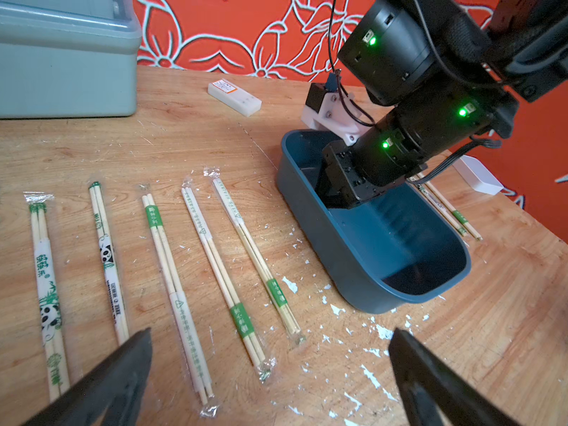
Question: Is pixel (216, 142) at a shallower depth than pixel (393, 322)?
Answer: No

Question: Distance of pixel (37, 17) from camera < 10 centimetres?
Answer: No

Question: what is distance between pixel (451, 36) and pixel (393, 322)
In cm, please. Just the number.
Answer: 24.6

